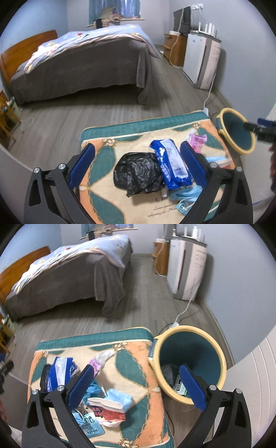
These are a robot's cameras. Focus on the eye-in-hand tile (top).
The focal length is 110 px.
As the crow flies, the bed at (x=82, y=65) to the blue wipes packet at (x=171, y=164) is 795 mm.
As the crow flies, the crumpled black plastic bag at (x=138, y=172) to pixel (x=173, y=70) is 1412 mm.
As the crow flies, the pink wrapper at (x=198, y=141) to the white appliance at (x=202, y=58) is 897 mm.
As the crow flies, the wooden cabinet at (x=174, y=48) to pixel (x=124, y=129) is 1473 mm.
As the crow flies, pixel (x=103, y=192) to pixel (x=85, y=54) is 789 mm.
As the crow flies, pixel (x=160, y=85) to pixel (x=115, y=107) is 510 mm.
